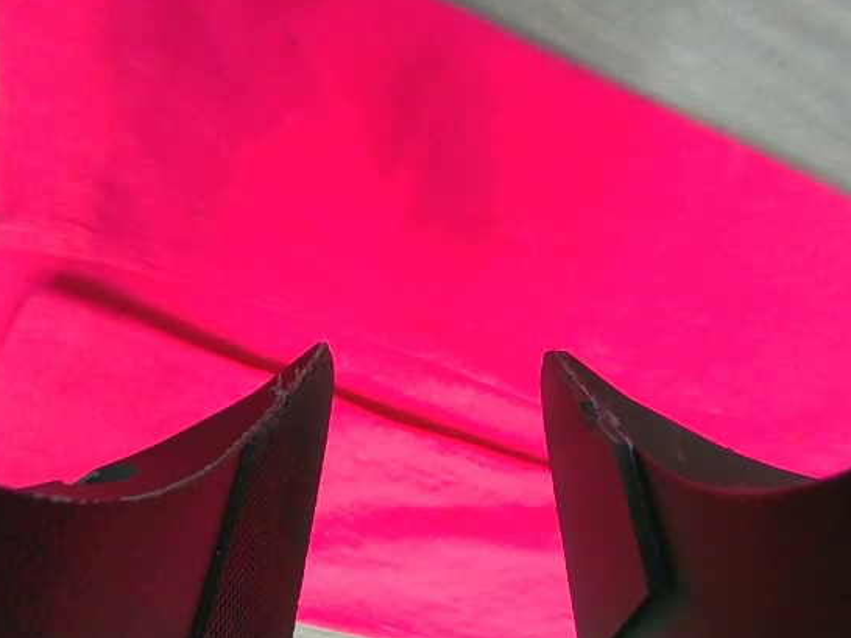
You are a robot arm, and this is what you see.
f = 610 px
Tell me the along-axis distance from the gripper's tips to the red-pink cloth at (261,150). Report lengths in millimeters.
About 50 millimeters.
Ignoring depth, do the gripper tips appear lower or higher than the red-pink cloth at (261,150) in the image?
In the image, the gripper tips appear lower than the red-pink cloth at (261,150).
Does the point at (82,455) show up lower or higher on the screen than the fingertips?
In the picture, the point at (82,455) appears lower than the fingertips.
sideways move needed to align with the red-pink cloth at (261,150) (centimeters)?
Roughly 4.8 centimeters to the left.
